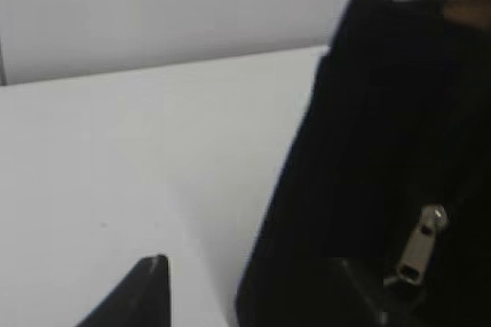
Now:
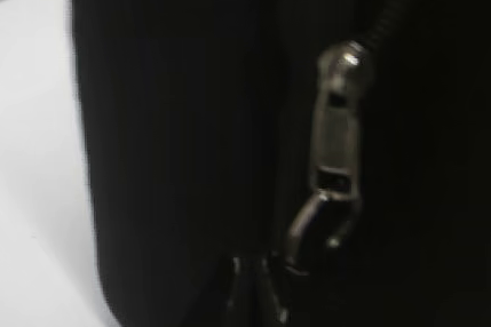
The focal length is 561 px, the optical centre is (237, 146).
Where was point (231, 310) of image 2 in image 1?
on the gripper
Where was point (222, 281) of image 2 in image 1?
on the gripper
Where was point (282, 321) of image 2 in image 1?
on the gripper
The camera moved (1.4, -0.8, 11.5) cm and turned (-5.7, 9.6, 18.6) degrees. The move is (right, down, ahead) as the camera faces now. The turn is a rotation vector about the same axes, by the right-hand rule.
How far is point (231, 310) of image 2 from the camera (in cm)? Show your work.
In image 1: it moves with the camera, so can't triangulate
Estimated depth ≈ 9.4 cm
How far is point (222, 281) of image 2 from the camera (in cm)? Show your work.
In image 1: it moves with the camera, so can't triangulate
Estimated depth ≈ 10.4 cm
